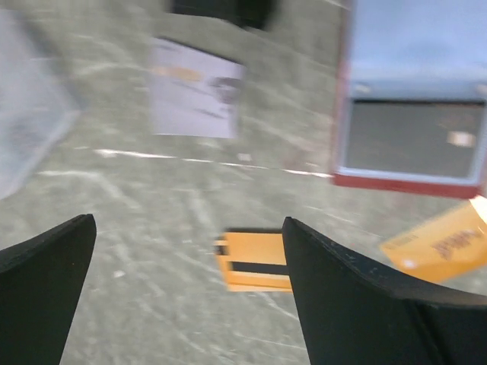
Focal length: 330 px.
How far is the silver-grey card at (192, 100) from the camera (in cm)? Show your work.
Physical size ~ 8.0 cm
Edge pixels: (188, 135), (198, 49)
Size in the image = sqrt((198 - 188)**2 + (135 - 49)**2) = 87 px
Depth = focal length * physical size / size in the image = 330 * 8.0 / 87 = 30.3 cm
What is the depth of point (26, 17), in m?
0.350
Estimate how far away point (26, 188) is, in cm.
46.6
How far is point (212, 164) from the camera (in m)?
0.329
